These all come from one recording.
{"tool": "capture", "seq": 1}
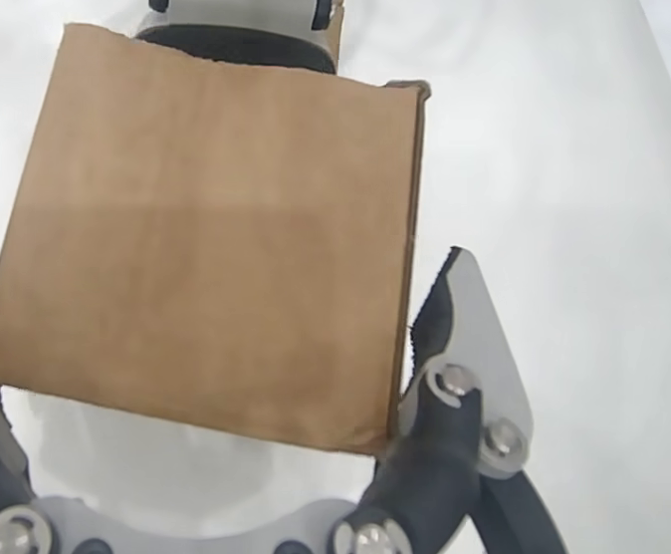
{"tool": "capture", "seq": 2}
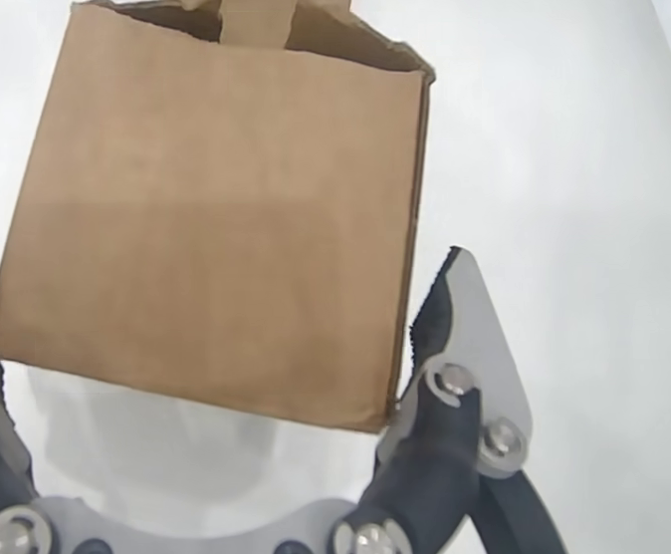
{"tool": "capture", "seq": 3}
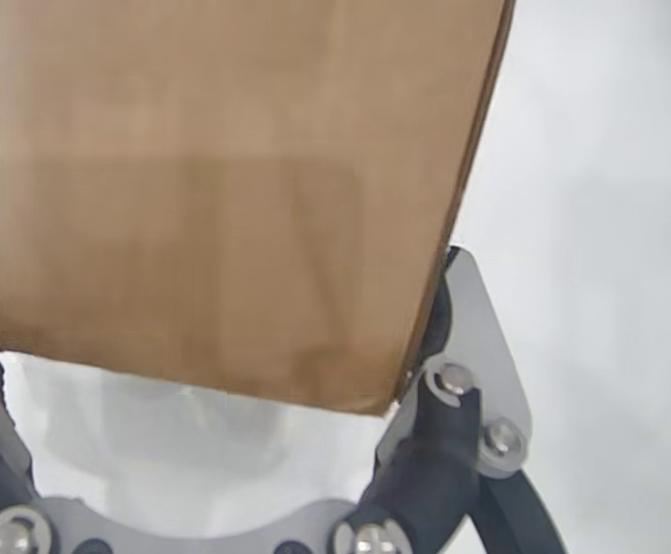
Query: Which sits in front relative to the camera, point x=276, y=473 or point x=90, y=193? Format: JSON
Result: {"result": "point x=90, y=193"}
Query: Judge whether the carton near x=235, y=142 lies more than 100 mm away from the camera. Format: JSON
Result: {"result": false}
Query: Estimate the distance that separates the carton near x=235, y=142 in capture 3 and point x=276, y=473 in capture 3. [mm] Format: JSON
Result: {"result_mm": 119}
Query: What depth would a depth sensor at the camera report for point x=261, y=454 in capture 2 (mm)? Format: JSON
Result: {"result_mm": 165}
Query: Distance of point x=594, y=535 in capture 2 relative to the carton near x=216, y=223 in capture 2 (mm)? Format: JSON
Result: {"result_mm": 179}
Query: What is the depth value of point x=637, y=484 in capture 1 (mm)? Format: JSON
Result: {"result_mm": 202}
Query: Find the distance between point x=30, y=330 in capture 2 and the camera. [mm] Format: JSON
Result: {"result_mm": 84}
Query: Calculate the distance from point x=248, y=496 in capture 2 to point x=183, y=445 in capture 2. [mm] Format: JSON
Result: {"result_mm": 27}
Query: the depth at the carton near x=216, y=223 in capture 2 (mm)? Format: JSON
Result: {"result_mm": 92}
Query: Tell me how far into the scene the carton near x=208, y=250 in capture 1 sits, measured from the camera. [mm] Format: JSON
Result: {"result_mm": 90}
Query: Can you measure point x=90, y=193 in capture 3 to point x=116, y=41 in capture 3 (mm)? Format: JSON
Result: {"result_mm": 27}
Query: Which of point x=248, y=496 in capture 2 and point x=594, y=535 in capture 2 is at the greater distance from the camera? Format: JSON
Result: {"result": "point x=594, y=535 in capture 2"}
